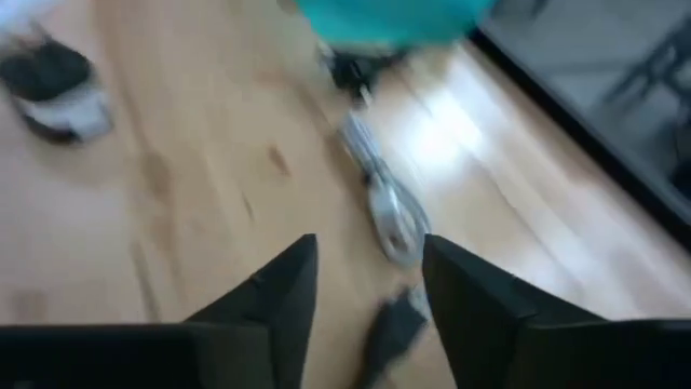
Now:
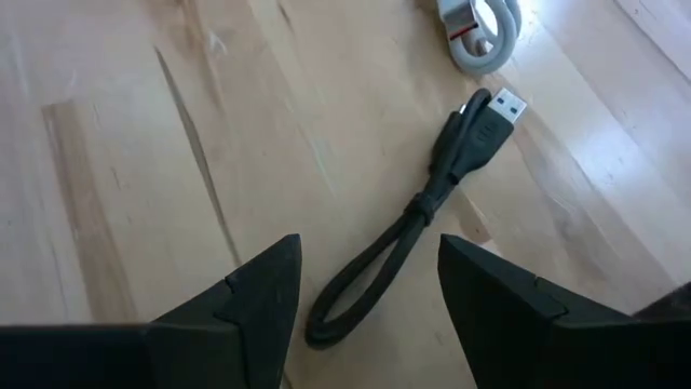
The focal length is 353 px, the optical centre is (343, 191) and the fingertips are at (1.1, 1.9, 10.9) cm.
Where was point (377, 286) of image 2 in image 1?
out of view
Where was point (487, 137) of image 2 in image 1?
[405, 327]
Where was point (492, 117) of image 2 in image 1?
[410, 309]
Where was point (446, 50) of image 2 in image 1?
[378, 243]
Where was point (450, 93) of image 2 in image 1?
[382, 282]
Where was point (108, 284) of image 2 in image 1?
out of view
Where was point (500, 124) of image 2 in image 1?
[414, 316]
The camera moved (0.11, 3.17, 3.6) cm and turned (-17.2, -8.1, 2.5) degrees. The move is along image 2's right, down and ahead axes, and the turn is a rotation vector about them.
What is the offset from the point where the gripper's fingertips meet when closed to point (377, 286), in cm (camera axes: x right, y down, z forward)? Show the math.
Match in image 1: out of view, so can't triangulate
Depth by eye ≈ 10.9 cm
Right of the camera = (x - centre x) × depth / focal length = (377 - 343) × 10.9 / 353 = 1.0 cm
Down from the camera = (y - centre y) × depth / focal length = (286 - 191) × 10.9 / 353 = 2.9 cm
From the fingertips = (right, down, depth) - fingertips = (1.0, 2.9, 10.9) - (1.1, 1.9, 10.9) = (-0.1, 1.0, 0.0) cm
Would closing now pinch that exact spot? maybe
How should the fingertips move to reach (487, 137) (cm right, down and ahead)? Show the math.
Match in image 1: (405, 327)
Lens distortion: small
Corrected for the turn = (405, 327) rotated by (17.2, 8.1, -2.5) degrees = (456, 214)
Shift in y = 214 - 137 = 77 px
Pixels from centre = 214 - 191 = 23 px
Depth = (focal length × move down - pixels from centre × move ahead) / shift = (353 × 3.17 - 23 × 3.6) / 77 = (1119.01 - 82.8) / 77 = 1036.21 / 77 = 13.5 cm
Right of the camera = (x - centre x) × depth / focal length = (487 - 343) × 13.5 / 353 = 5.5 cm
Down from the camera = (y - centre y) × depth / focal length = (137 - 191) × 13.5 / 353 = -2.1 cm
From the fingertips = (right, down, depth) - fingertips = (5.5, -2.1, 13.5) - (1.1, 1.9, 10.9) = (4.4, -4.0, 2.6) cm
Would closing now pinch that exact spot? no
